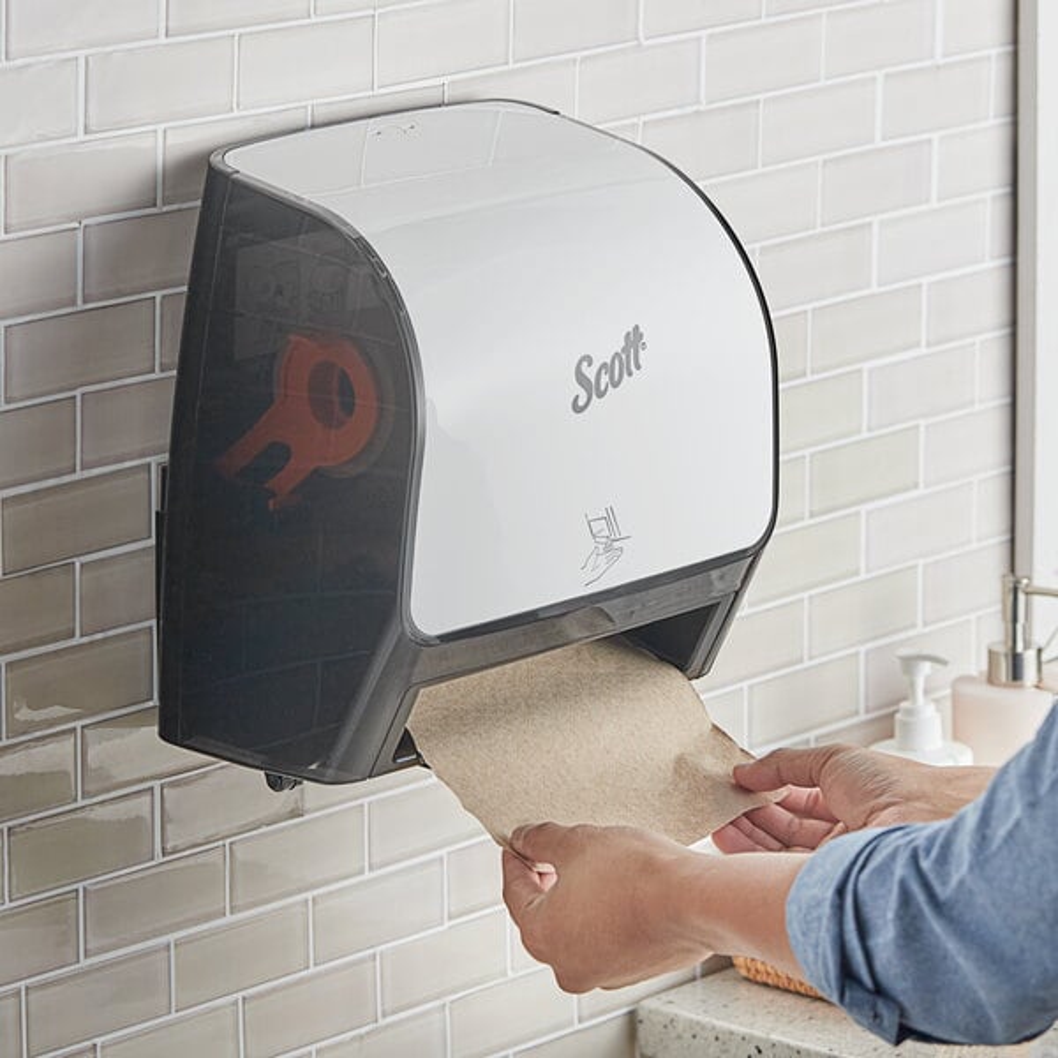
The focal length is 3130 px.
The camera sees the paper towel dispenser at pixel (450, 425) at a depth of 1.63 m.
The paper towel dispenser at pixel (450, 425) measures 0.37 m across.
Measured from the camera, the translucent smoke plastic panel is 1.69 m away.
In camera coordinates, the white dispenser cover has a depth of 1.67 m.
The longest side of the translucent smoke plastic panel is approximately 0.30 m.
